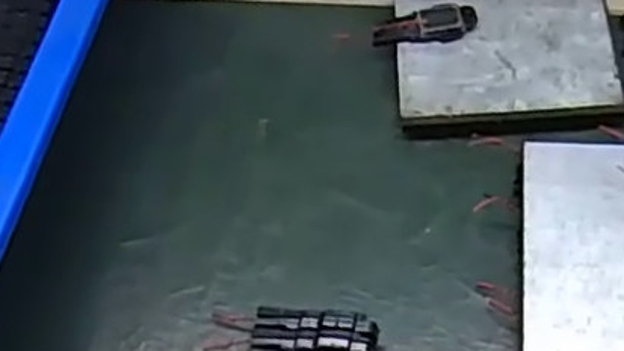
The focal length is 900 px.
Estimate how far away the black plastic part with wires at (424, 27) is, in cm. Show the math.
Edge pixels: (375, 27), (477, 22)
Physical size ≈ 3.9 cm
Size in pixels = √((477 − 375)² + (27 − 22)²) = 102 px
Depth = focal length × physical size ÷ size in pixels = 900 × 3.9 ÷ 102 = 34.4 cm
